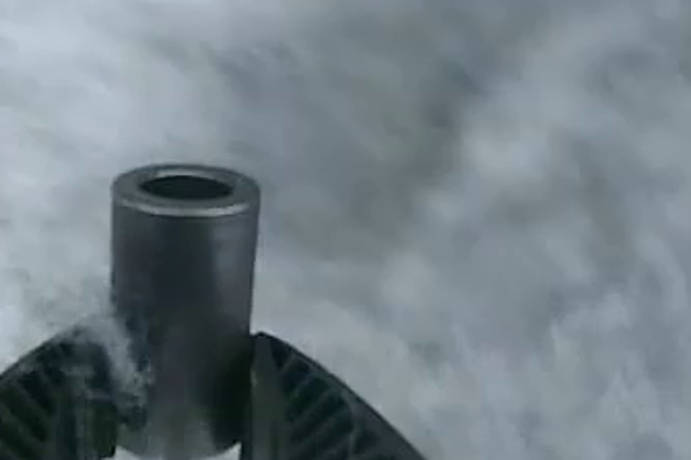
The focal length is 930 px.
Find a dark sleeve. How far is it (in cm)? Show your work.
Location: (186, 271)
Edges: (113, 311), (250, 314)
Size in pixels = sqrt((250 - 113)^2 + (314 - 311)^2) = 137 px
Real size: about 1.7 cm
Distance = focal length * real size / size in pixels = 930 * 1.7 / 137 = 11.5 cm
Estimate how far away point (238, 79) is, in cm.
14.6
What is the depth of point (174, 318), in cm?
11.3
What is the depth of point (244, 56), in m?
0.145
